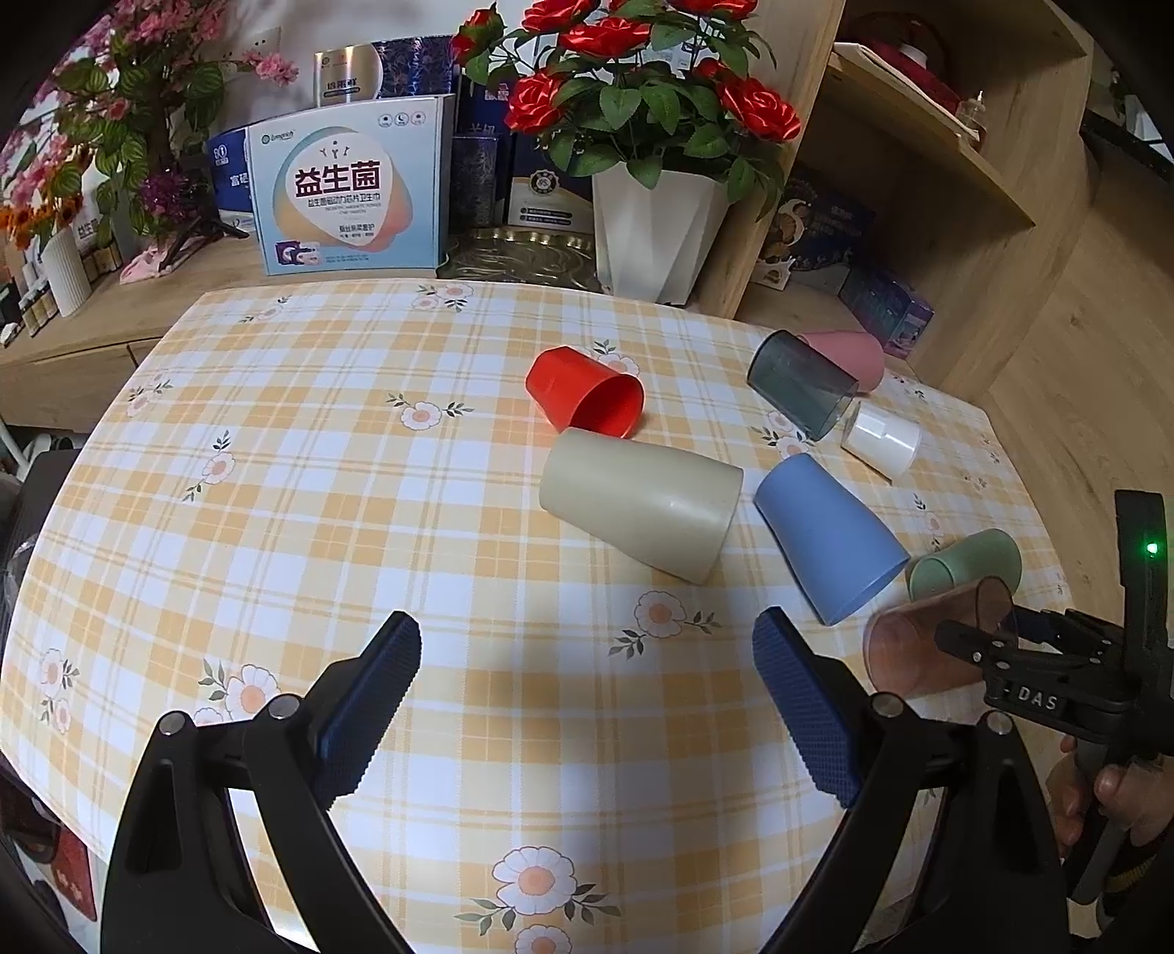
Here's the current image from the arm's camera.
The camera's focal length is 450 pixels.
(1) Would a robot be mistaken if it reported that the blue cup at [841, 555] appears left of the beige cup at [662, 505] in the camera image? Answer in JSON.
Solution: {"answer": "yes"}
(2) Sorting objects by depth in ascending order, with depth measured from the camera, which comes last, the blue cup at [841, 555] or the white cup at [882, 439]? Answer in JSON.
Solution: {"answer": "the white cup"}
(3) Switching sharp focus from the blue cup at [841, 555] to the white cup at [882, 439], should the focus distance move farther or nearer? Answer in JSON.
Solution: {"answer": "farther"}
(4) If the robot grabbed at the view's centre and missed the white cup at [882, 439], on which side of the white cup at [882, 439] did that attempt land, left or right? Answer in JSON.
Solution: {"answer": "left"}
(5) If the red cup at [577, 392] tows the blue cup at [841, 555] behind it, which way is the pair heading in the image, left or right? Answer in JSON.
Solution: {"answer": "left"}
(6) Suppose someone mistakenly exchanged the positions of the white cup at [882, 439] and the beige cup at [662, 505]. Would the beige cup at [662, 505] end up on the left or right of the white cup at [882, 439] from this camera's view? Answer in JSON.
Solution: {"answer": "right"}
